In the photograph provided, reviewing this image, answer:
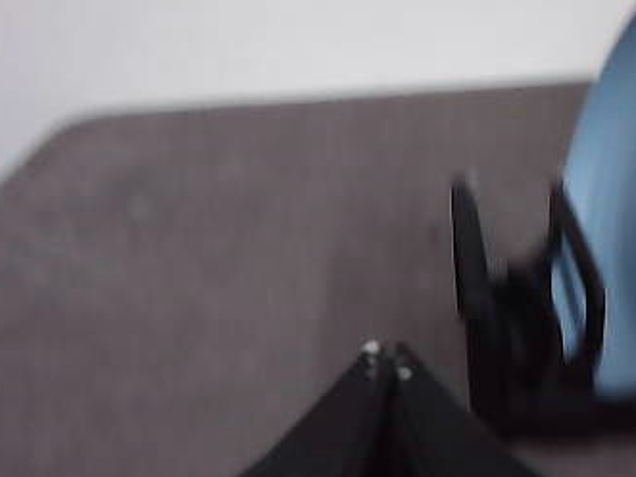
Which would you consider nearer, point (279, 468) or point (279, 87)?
point (279, 468)

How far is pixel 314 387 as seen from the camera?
0.44 meters

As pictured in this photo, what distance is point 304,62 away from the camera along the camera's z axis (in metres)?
0.78

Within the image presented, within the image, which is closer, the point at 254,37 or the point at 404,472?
the point at 404,472

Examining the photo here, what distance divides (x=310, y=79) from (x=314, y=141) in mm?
100

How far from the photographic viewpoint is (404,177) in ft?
2.06

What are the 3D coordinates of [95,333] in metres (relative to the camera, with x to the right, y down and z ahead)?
(-0.125, 0.053, 0.508)

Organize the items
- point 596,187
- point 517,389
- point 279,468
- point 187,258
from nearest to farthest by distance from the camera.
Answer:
point 279,468 < point 517,389 < point 596,187 < point 187,258

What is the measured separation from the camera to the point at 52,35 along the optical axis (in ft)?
2.58

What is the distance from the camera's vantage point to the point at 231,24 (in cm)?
76.8

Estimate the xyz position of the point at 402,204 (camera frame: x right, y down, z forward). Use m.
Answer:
(0.058, -0.023, 0.593)

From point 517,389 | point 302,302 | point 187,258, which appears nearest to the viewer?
point 517,389

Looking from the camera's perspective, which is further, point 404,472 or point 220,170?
point 220,170

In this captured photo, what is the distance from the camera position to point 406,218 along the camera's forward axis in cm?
57.7

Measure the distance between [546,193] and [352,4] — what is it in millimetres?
272

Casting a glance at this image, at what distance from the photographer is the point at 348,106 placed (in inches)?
30.10

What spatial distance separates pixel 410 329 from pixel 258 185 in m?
0.22

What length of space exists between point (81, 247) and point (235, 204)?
0.348ft

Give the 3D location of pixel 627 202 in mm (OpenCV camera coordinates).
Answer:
(157, -18, 433)

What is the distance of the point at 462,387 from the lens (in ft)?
1.39

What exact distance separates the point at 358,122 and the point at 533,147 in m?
0.16

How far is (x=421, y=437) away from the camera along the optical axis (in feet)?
0.33
